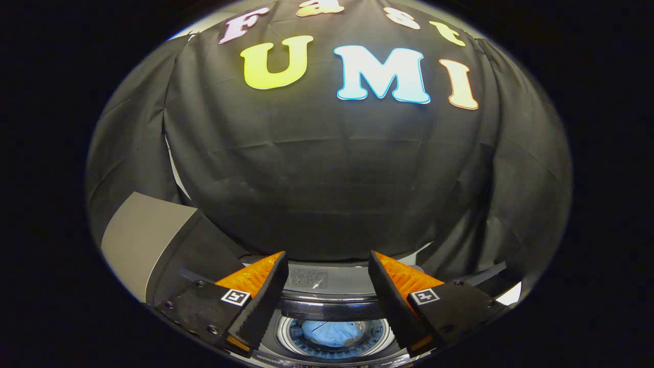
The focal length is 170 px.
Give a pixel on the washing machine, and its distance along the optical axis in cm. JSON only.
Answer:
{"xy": [327, 299], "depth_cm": 25.0}

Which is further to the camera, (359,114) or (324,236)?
(324,236)

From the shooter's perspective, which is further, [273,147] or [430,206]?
[430,206]

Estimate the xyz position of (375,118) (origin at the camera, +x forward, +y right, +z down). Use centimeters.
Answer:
(53.6, 15.8, -29.8)

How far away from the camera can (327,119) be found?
1.841ft

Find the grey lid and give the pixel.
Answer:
[140, 240]

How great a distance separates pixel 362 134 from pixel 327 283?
0.548m

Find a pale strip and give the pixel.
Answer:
[511, 294]

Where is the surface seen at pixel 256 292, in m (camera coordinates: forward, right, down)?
(0.075, -0.045, 0.069)

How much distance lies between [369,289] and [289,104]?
2.287ft

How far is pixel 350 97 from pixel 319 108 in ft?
0.404

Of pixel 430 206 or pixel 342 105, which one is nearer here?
pixel 342 105

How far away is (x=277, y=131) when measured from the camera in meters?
0.599

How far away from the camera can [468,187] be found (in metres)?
0.654

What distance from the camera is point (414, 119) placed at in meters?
0.514

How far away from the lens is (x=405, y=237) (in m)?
0.862

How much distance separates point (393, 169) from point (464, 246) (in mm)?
662

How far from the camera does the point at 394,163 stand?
624 millimetres

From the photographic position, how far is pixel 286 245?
91.0cm

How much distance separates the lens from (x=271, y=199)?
76.1 cm
